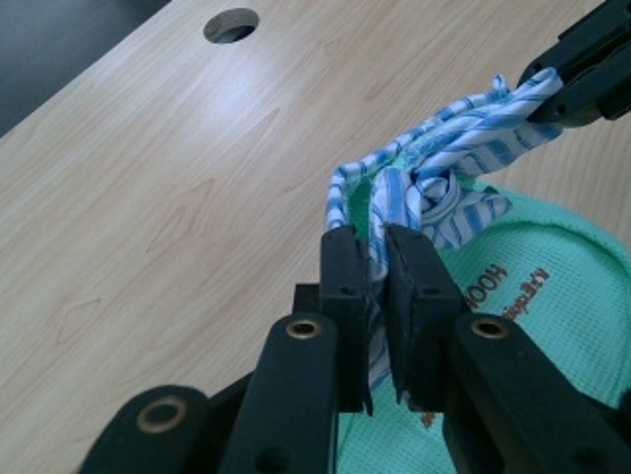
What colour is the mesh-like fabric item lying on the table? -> The mesh-like fabric item is mint green.
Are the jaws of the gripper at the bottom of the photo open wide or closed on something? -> Closed on something
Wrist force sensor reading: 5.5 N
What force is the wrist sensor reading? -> 5.5 N
How far off is the green pouch at (570, 287) from whoever took this picture? Measure in metres. A rough figure will do. Use a full sentence. -> The distance from the camera to the green pouch at (570, 287) is 0.20 m.
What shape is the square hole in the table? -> It's round, not square
